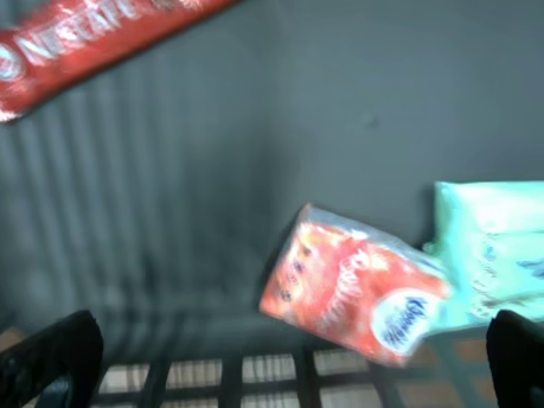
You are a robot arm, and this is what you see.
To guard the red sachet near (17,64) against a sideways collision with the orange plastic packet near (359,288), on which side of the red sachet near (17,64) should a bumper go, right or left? Right.
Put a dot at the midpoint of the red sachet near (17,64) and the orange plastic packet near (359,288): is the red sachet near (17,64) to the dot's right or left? Left.
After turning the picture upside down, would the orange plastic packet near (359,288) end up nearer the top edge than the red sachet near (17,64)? Yes.
